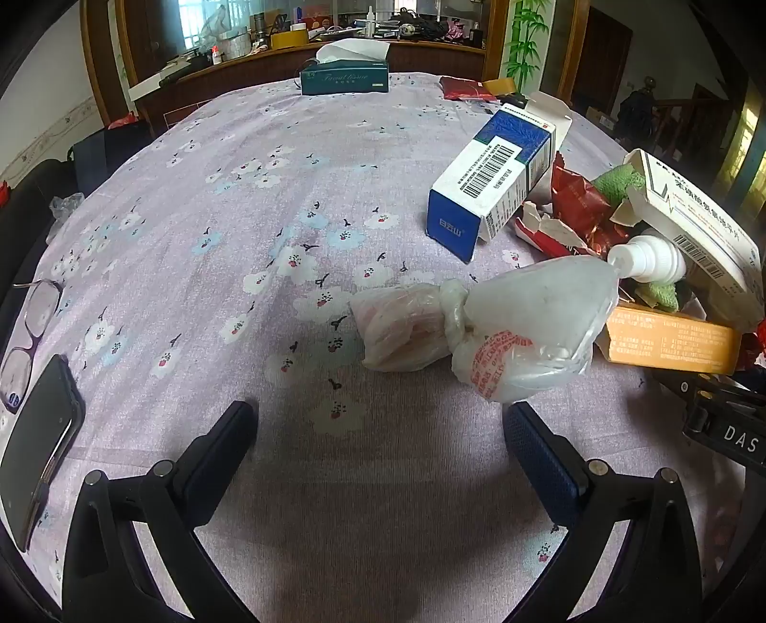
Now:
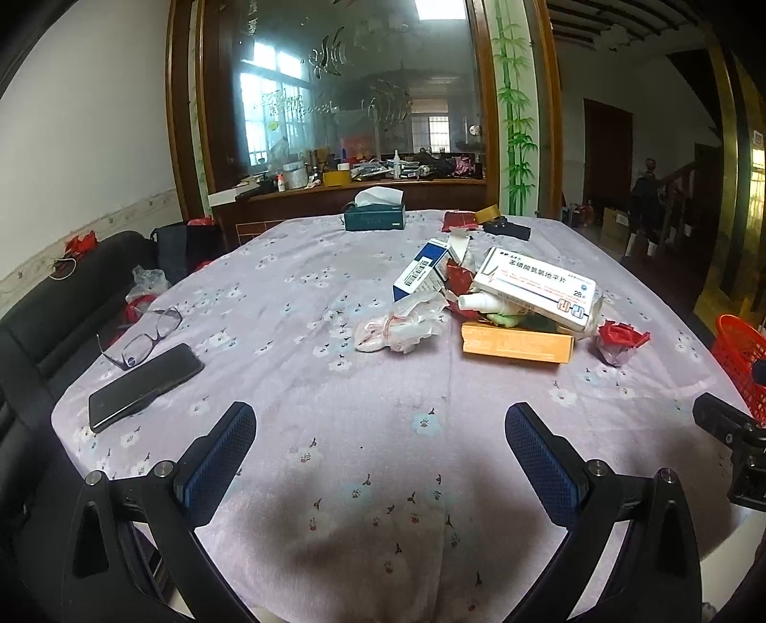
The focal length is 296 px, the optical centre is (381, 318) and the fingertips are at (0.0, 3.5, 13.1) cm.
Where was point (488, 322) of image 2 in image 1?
[634, 300]
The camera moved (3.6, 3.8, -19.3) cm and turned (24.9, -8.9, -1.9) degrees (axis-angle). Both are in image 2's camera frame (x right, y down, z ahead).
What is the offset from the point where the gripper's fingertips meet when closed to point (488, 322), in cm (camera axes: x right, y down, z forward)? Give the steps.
Match in image 1: (634, 300)
Lens distortion: too large to triangulate
Estimated depth ≈ 27.7 cm
Right of the camera ≈ 10.5 cm
Down from the camera ≈ 0.4 cm
Offset = (right, down, depth) - fingertips = (10.5, 0.4, 27.7) - (0.0, 3.5, 13.1) = (10.5, -3.1, 14.6) cm
Would closing now pinch that exact spot? no
